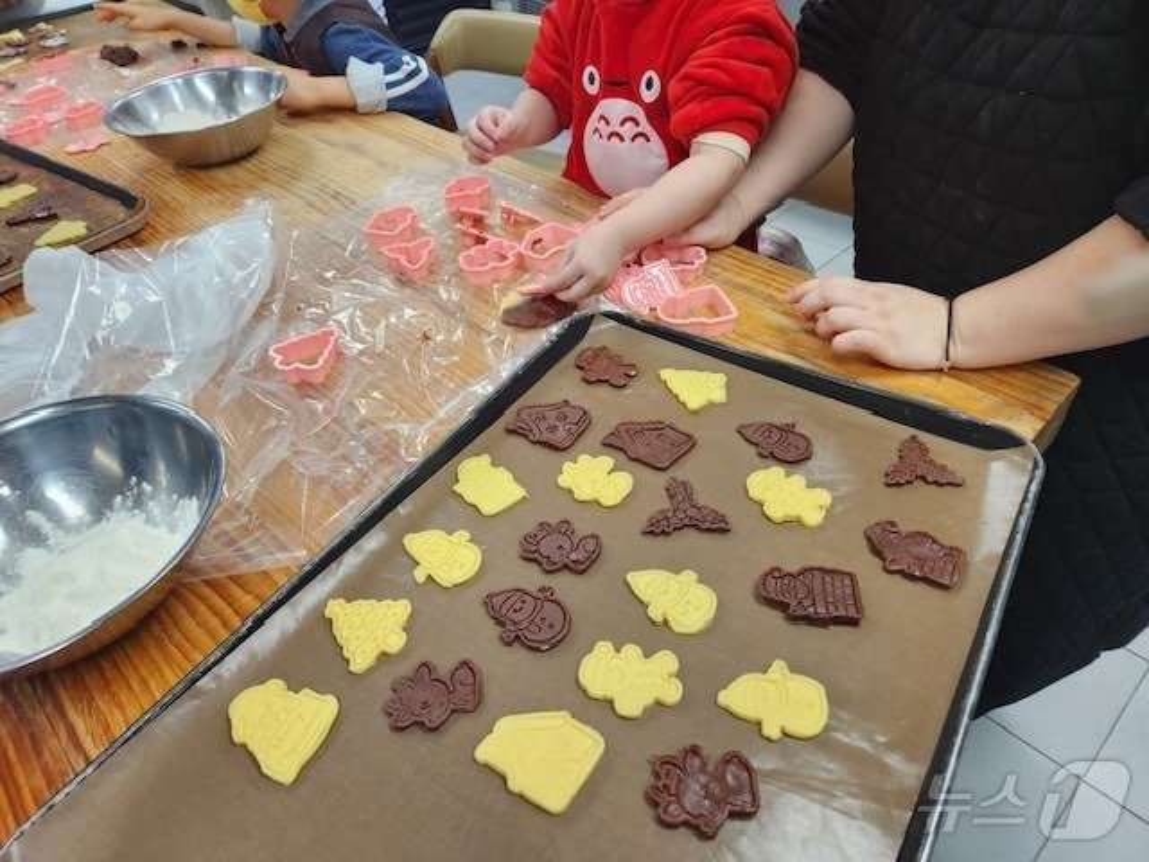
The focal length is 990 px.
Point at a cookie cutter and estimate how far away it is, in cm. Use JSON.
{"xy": [699, 311], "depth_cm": 78.7}
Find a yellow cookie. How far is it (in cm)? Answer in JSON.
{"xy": [543, 756], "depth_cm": 51.6}
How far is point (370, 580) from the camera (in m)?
0.595
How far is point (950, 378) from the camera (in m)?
0.685
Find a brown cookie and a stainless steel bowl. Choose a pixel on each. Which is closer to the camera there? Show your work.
Brown cookie: at (702, 789), depth ≈ 50.1 cm
Stainless steel bowl: at (201, 114), depth ≈ 114.6 cm
Comparison: 50.1 < 114.6
Closer to the camera: brown cookie
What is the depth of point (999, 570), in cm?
56.6
